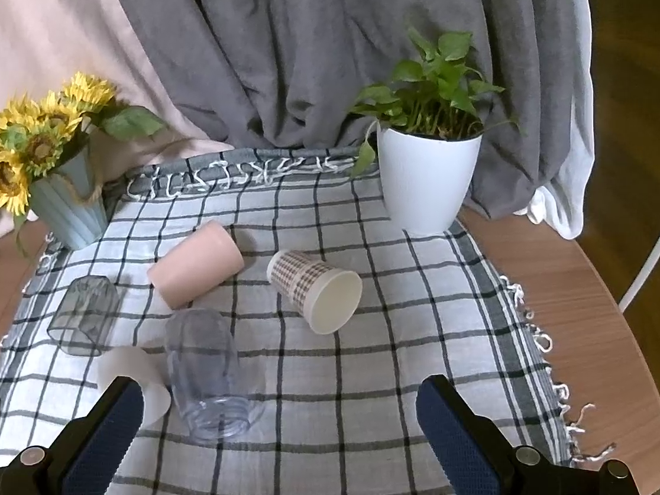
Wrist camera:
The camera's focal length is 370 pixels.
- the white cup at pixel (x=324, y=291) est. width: 2.3 inches.
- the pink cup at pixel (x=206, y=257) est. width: 2.6 inches.
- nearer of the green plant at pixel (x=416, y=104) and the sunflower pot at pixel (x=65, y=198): The green plant.
